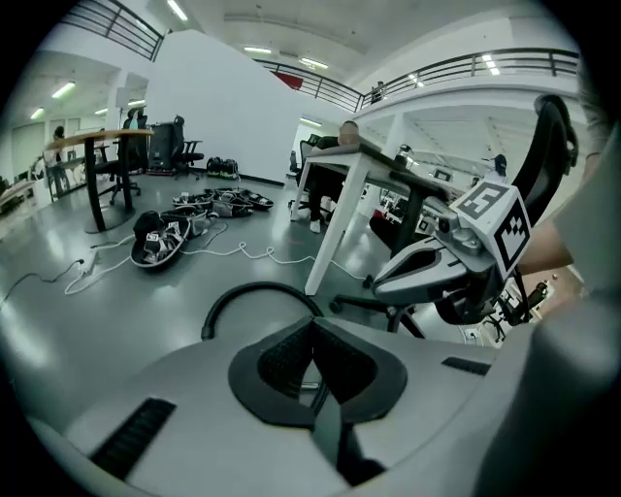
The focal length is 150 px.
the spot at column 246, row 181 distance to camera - 300.1 cm
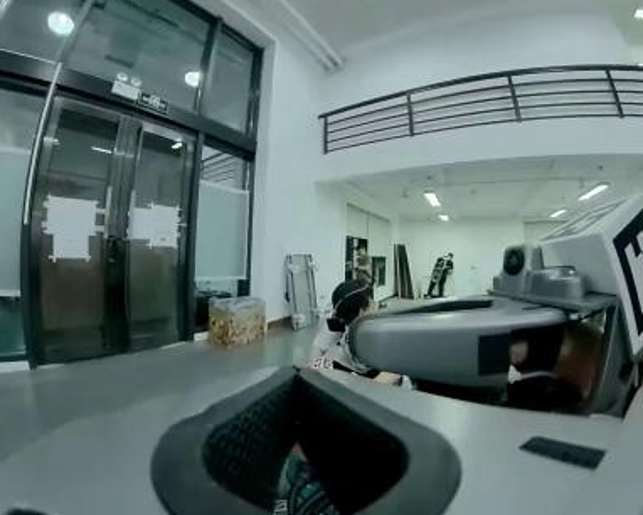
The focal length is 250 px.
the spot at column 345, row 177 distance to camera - 416.1 cm
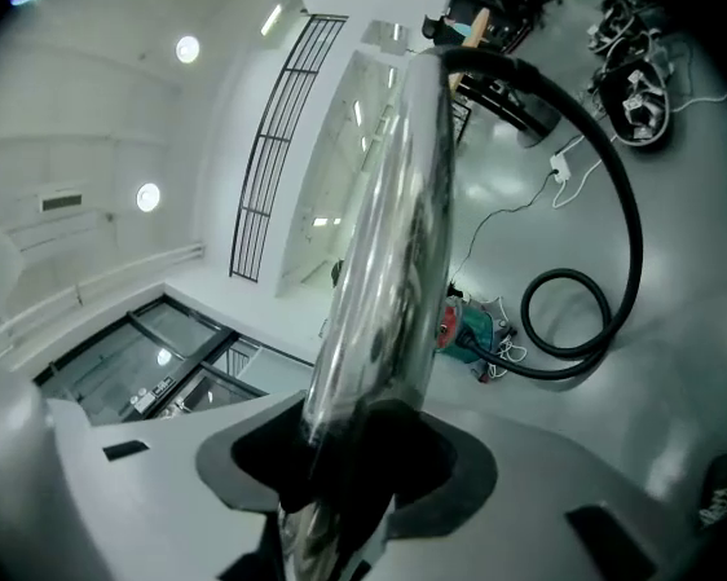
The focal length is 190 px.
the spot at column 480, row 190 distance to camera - 179.4 cm
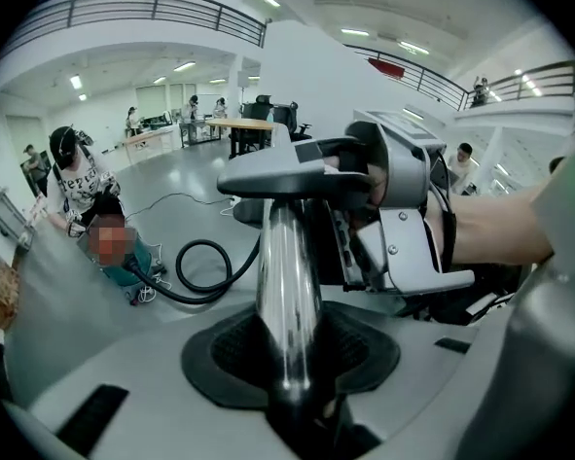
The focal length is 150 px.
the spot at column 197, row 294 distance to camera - 82.6 cm
